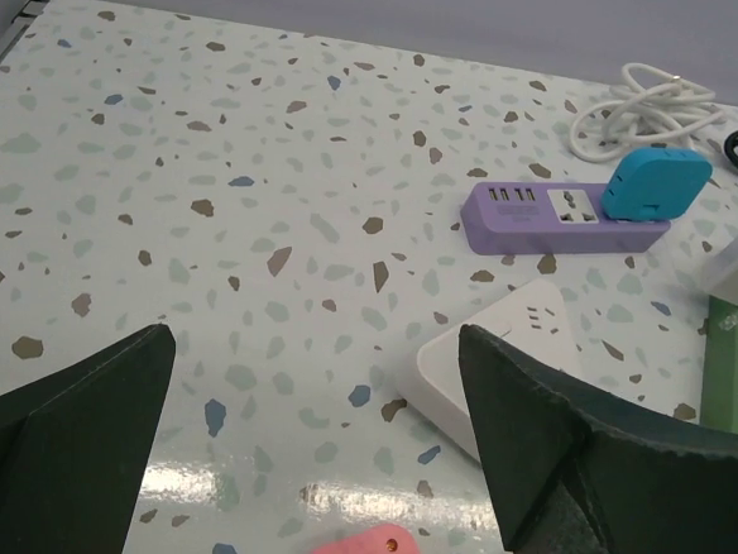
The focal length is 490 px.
Sideways direction to move the gripper away from the blue adapter?
Left.
How must the purple strip at (x=555, y=215) translate in the camera frame (left/right, up/down, forward/back) to arrive where the blue adapter at (x=652, y=182) is? Measure in inches.
2.4 inches to the right / 0.9 inches up / 1.0 inches back.
